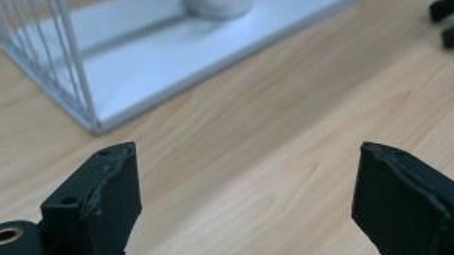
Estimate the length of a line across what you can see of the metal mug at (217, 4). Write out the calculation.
Real size ≈ 7.0 cm
Endpoints: (184, 4), (251, 4)
Size in pixels = 251 - 184 = 67 px
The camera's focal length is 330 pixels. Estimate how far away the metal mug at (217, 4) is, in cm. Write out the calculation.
Distance = focal length · real size / size in pixels = 330 · 7.0 / 67 = 34.5 cm
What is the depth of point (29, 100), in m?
0.262
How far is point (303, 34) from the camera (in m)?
0.365
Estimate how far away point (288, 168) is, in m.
0.240
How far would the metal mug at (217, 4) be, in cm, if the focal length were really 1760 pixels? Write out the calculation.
Distance = focal length · real size / size in pixels = 1760 · 7.0 / 67 = 183.9 cm
